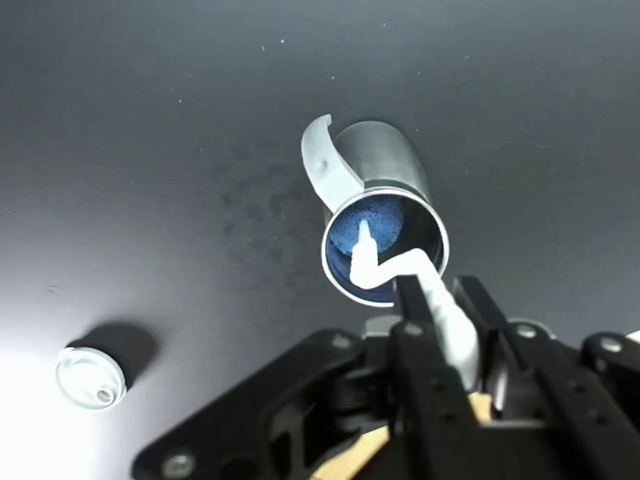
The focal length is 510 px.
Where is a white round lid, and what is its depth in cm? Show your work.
Location: (90, 377)
Endpoints: (56, 378), (124, 378)
Size in the image = 124 − 56 = 68 px
Actual size ≈ 8.7 cm
Distance = focal length × actual size ÷ size in the image = 510 × 8.7 ÷ 68 = 65.2 cm
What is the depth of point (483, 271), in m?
0.601
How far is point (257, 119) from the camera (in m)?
0.529
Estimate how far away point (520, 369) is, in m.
0.111
